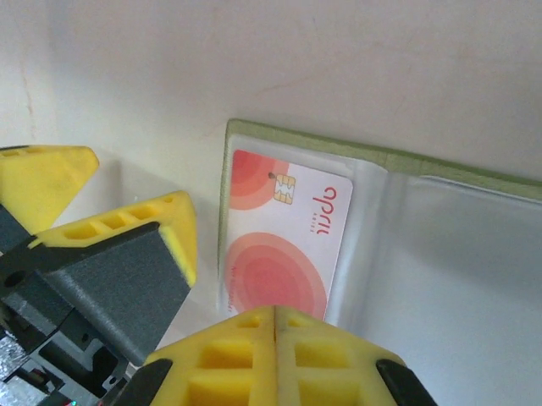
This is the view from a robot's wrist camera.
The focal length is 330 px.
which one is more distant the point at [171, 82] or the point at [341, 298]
the point at [171, 82]
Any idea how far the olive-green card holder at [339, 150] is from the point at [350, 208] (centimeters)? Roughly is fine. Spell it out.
two centimetres
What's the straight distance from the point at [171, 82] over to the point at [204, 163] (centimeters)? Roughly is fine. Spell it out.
five centimetres
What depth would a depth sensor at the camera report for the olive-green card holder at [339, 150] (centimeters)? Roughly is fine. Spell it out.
thirteen centimetres
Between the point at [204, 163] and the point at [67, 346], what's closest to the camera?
the point at [67, 346]
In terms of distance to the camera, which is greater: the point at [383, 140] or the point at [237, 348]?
the point at [383, 140]
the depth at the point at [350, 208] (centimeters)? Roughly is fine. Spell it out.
twelve centimetres
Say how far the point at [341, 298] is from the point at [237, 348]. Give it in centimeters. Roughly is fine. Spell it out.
seven centimetres
